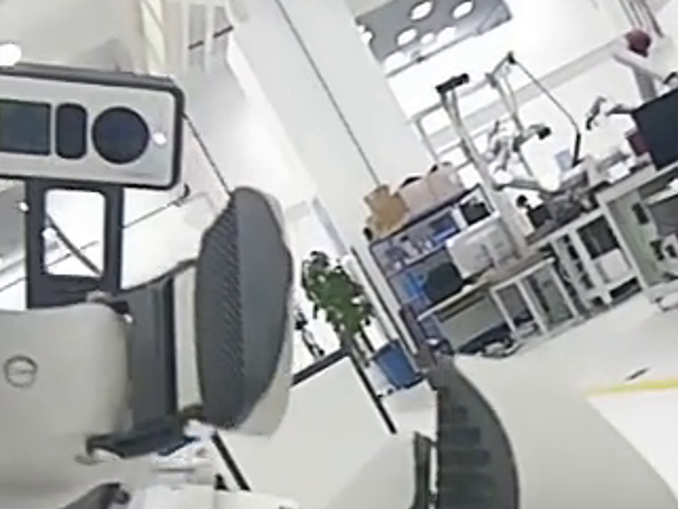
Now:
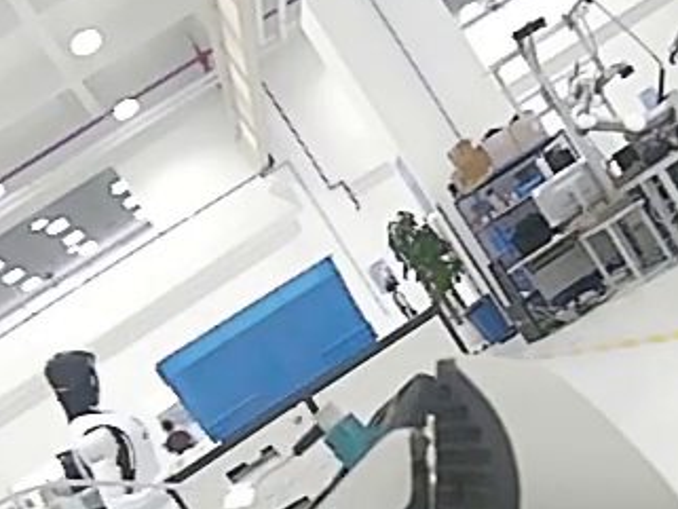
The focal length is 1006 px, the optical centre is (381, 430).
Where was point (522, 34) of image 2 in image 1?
[445, 88]
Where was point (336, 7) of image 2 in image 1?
[263, 44]
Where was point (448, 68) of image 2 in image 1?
[371, 114]
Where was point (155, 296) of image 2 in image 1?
hidden
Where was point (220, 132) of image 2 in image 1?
hidden
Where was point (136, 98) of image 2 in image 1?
hidden
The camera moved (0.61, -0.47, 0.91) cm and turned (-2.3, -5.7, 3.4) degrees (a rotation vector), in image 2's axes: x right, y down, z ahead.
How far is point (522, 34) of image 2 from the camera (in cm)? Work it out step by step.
Match in image 1: (445, 88)
Lens distortion: small
With the camera's turn undone = (445, 88) rotated by (2.3, 5.7, -3.4) degrees = (526, 32)
Parallax in x = 526 - 522 = 4 px, too small to triangulate
Depth ≈ 653.3 cm
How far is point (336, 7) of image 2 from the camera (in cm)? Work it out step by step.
Match in image 1: (263, 44)
Lens distortion: small
With the camera's turn undone = (263, 44) rotated by (2.3, 5.7, -3.4) degrees = (338, 5)
Parallax in x = 338 - 336 = 2 px, too small to triangulate
Depth ≈ 554.8 cm
